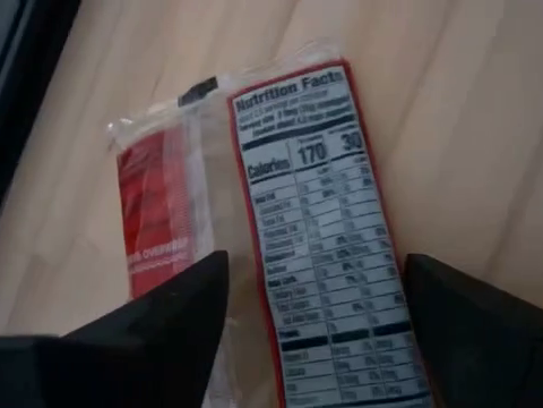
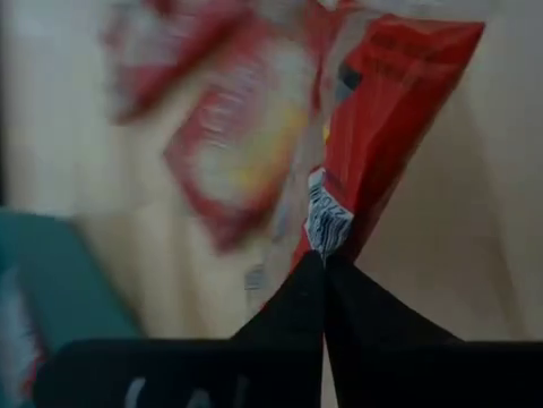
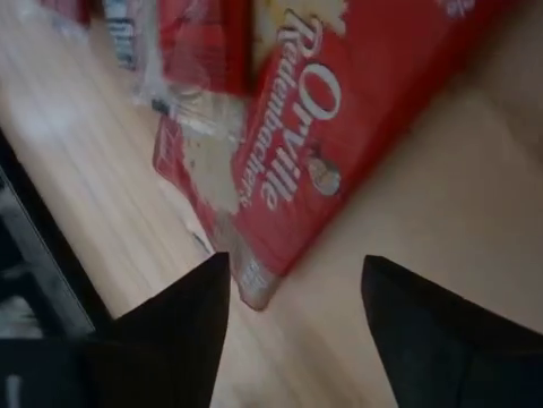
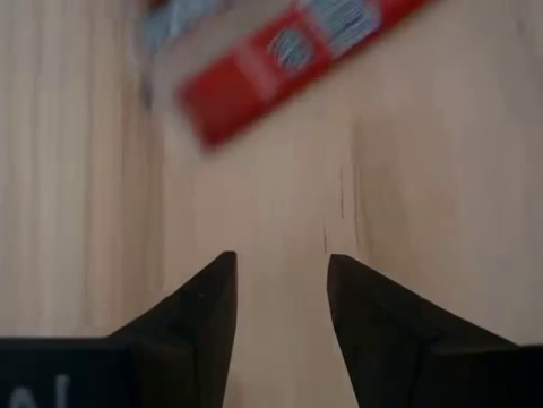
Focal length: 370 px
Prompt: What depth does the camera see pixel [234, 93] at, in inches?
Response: approximately 8.3 inches

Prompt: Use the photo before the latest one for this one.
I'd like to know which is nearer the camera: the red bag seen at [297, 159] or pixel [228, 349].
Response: the red bag seen at [297, 159]

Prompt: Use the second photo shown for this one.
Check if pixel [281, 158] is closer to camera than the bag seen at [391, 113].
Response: nope

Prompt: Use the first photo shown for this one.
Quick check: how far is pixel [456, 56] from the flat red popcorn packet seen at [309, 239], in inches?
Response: approximately 2.8 inches

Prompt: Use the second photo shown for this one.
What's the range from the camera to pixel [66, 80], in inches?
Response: approximately 16.2 inches

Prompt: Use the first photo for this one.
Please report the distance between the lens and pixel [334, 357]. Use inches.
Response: approximately 4.1 inches

